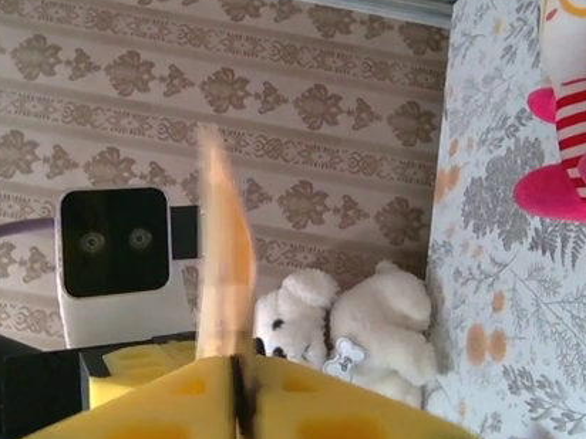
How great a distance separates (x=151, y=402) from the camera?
0.243 feet

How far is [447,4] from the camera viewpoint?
791 millimetres

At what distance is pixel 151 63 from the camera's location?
29.91 inches

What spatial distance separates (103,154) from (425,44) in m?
0.49

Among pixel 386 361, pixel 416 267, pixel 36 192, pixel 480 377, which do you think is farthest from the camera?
pixel 416 267

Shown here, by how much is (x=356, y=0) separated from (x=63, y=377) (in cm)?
72.4

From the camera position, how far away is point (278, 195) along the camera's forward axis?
77.0 cm

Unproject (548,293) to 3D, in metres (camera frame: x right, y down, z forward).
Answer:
(0.203, 0.058, 0.471)

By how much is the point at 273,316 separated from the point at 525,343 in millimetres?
285

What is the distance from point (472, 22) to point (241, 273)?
0.69 m

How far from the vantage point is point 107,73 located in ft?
2.46

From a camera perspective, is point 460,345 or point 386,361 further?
point 386,361

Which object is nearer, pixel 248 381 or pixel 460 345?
pixel 248 381

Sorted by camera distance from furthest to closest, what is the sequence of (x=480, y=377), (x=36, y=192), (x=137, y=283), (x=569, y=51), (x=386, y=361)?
(x=36, y=192)
(x=386, y=361)
(x=480, y=377)
(x=569, y=51)
(x=137, y=283)

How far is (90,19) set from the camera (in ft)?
2.47

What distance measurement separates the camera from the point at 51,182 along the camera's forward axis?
0.72 metres

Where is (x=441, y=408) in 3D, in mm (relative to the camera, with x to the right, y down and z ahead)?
(157, 201, 629)

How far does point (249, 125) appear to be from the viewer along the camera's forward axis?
77.3 centimetres

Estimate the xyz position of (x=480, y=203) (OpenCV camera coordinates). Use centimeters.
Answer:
(19.6, -1.8, 60.7)

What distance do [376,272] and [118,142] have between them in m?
0.39

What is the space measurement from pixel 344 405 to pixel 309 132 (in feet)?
2.38

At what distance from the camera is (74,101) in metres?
0.74
